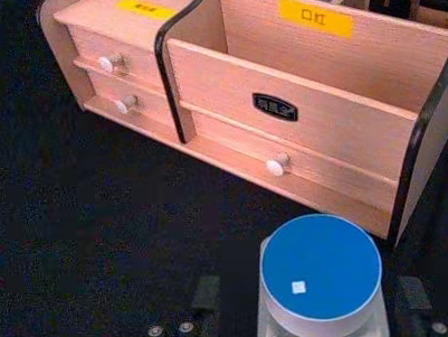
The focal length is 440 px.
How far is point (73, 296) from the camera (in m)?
0.249
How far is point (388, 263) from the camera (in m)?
0.257
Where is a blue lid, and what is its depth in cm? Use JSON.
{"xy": [320, 261], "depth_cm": 19.2}
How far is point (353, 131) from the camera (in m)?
0.235
